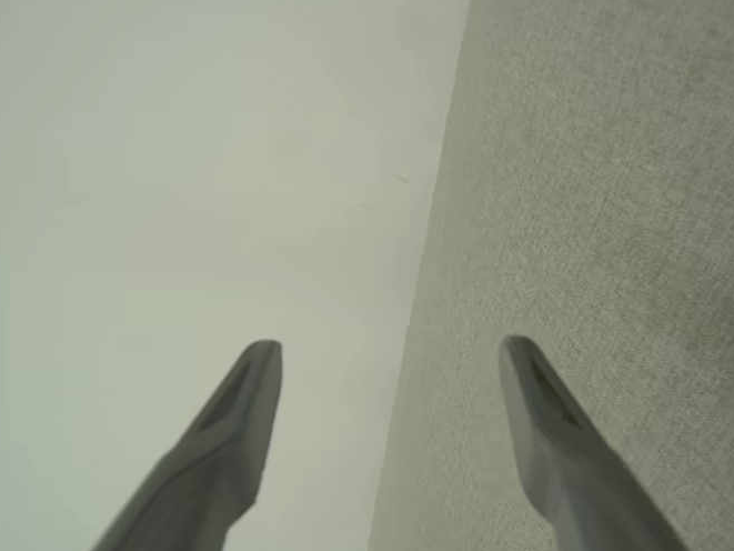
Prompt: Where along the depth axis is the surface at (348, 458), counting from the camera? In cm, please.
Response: Estimated at 81.7 cm.

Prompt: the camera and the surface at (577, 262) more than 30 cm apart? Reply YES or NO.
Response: NO.

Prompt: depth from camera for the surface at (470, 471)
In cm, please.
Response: About 28.8 cm.

